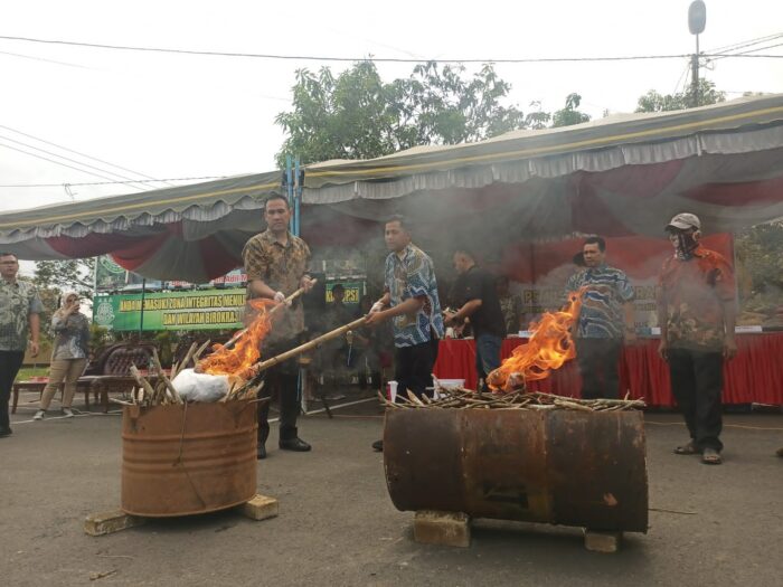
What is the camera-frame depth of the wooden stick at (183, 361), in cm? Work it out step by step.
Opposite edges: (198, 343), (170, 376)
Actual size parallel to the image plane: about 26.7 cm
Size in pixels = sqrt((198 - 170)^2 + (376 - 343)^2) = 43 px
Focal length: about 560 px
Depth = focal length * actual size / size in pixels = 560 * 26.7 / 43 = 347.7 cm
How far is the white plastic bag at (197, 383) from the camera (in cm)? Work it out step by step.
Opposite edges: (171, 384), (230, 386)
Actual size parallel to the image plane: about 31.9 cm
Size in pixels = sqrt((230 - 171)^2 + (386 - 384)^2) = 59 px
Depth = focal length * actual size / size in pixels = 560 * 31.9 / 59 = 302.8 cm
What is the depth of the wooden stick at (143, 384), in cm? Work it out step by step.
Opposite edges: (134, 364), (143, 400)
Actual size parallel to the image plane: about 19.7 cm
Size in pixels = sqrt((143 - 134)^2 + (400 - 364)^2) = 37 px
Depth = focal length * actual size / size in pixels = 560 * 19.7 / 37 = 298.2 cm
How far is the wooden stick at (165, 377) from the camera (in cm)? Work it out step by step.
Opposite edges: (153, 349), (181, 403)
Actual size parallel to the image plane: about 32.1 cm
Size in pixels = sqrt((181 - 153)^2 + (403 - 349)^2) = 61 px
Depth = focal length * actual size / size in pixels = 560 * 32.1 / 61 = 294.7 cm
